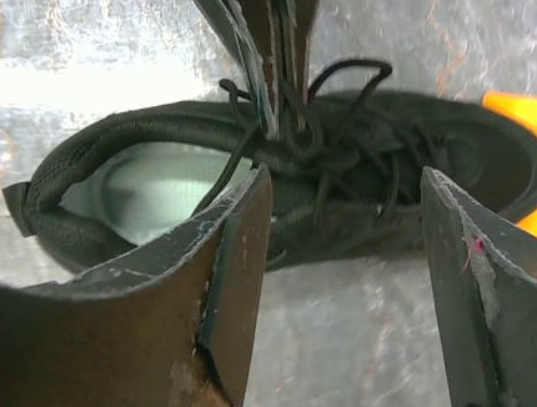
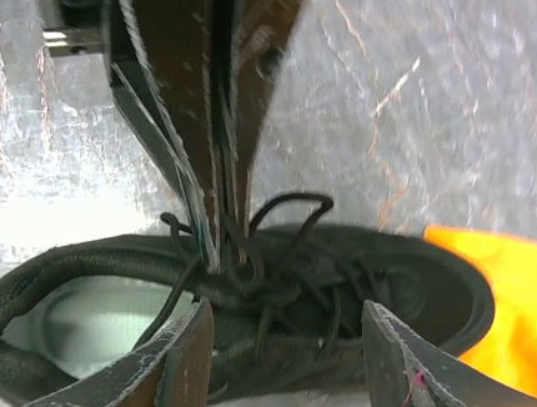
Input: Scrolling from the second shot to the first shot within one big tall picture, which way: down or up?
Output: down
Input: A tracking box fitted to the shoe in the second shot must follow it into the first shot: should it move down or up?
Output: up
